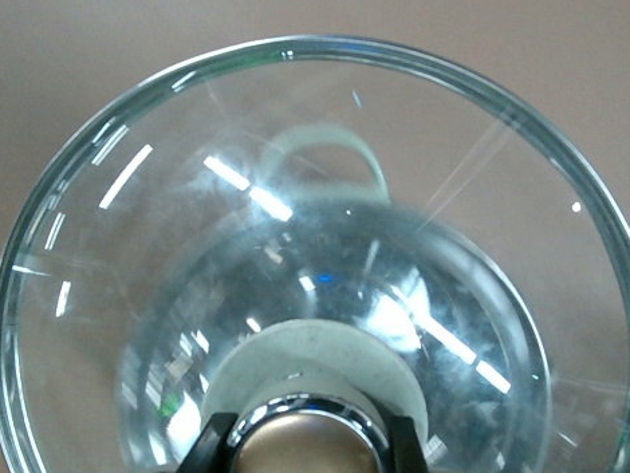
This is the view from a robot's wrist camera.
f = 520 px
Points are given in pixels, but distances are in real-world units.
The vector from the spot at pixel x=514, y=42 to the spot at pixel x=8, y=204 has a length of 39.8 cm.
Of the spot at pixel x=566, y=19 and the spot at pixel x=19, y=331, the one farther from the camera is the spot at pixel x=566, y=19.
From the viewpoint of this photo, the spot at pixel x=514, y=42 is 38.8 cm away.
In this photo, of the spot at pixel x=15, y=209 and the spot at pixel x=581, y=458, the more distant one is the spot at pixel x=15, y=209.
A string stretched from the spot at pixel x=581, y=458 to the spot at pixel x=15, y=209 would measure 40.5 cm.
